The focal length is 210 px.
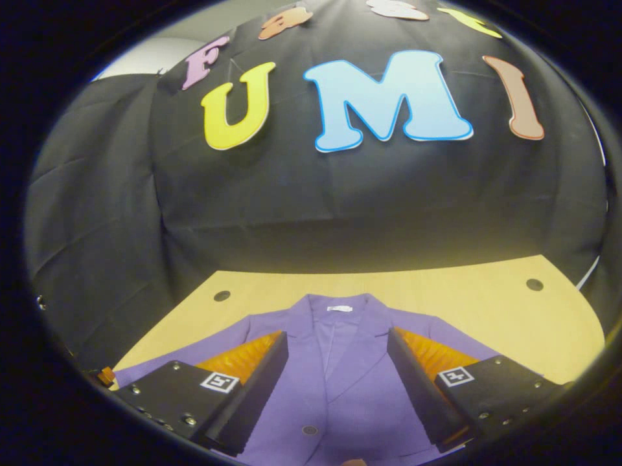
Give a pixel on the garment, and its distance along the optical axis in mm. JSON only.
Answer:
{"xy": [339, 388], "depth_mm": 223}

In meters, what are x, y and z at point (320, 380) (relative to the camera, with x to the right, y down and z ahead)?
(0.006, 0.248, 0.237)

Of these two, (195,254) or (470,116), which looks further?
(195,254)

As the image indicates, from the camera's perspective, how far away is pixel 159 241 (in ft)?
2.458

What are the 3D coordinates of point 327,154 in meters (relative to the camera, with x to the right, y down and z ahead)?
(0.034, -0.207, 0.451)

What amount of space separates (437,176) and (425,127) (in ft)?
0.412

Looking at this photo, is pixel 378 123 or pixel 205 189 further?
pixel 205 189

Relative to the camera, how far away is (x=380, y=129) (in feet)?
1.255

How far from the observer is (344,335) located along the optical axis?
0.333m

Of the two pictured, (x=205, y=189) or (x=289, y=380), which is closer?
(x=289, y=380)

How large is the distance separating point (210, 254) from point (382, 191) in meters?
0.636

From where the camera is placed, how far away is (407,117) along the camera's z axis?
344 mm

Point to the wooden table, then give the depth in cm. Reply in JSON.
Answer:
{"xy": [501, 310], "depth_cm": 24.6}

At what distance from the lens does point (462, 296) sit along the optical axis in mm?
330

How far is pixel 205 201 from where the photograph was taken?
626mm

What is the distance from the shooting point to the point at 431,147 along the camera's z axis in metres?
0.355

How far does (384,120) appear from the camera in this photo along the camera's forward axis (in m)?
0.370

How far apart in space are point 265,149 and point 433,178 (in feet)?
1.364

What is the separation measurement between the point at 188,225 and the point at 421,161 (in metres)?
0.784
